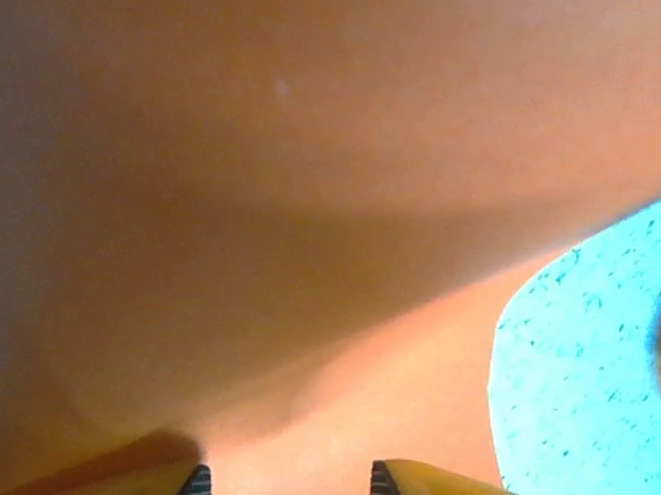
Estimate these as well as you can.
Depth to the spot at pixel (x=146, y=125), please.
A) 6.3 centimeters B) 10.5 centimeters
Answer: A
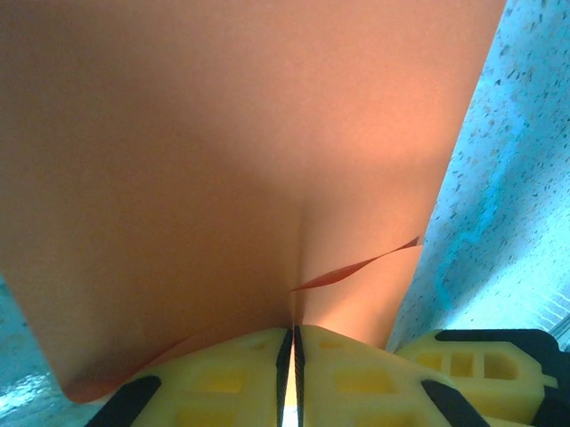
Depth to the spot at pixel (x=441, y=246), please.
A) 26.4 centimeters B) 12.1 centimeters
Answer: B
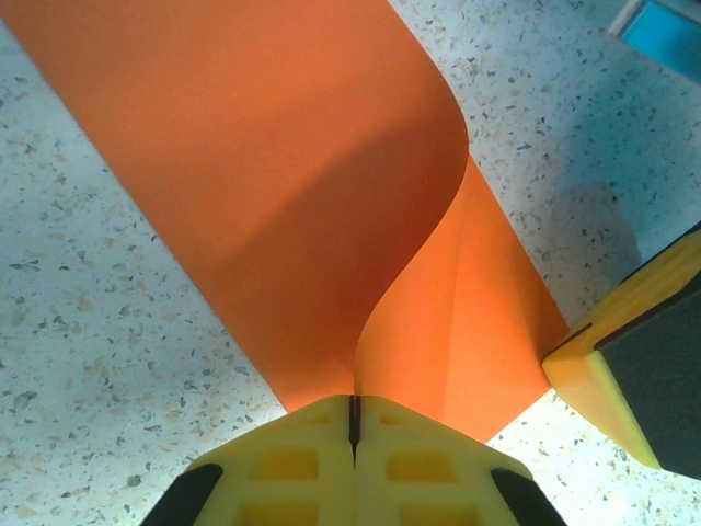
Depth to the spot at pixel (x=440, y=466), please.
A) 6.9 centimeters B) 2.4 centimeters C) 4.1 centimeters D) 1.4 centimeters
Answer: A
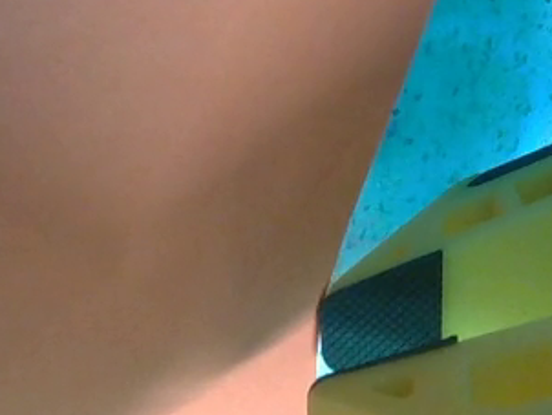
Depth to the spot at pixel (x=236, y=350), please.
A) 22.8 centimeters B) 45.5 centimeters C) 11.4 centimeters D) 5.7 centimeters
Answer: C
